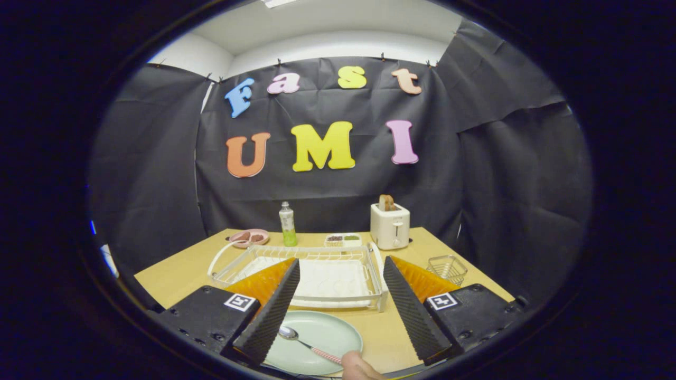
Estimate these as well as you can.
camera range to the surface at (251,180) (cm) = 90.5
depth at the surface at (344,255) (cm) = 57.6
depth of the surface at (407,306) (cm) = 7.0
the surface at (209,130) distance from lens (cm) = 85.0
estimated depth of the surface at (329,238) (cm) = 77.4
